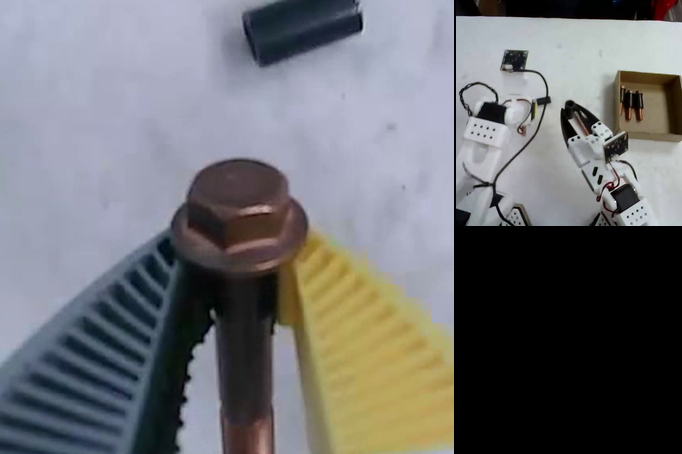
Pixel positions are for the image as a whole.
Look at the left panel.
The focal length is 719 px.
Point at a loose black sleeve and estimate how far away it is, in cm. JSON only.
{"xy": [303, 23], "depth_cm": 21.6}
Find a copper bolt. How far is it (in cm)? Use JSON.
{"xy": [239, 216], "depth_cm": 10.8}
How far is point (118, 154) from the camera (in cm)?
22.5
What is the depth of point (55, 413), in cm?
8.3
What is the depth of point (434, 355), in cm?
9.2
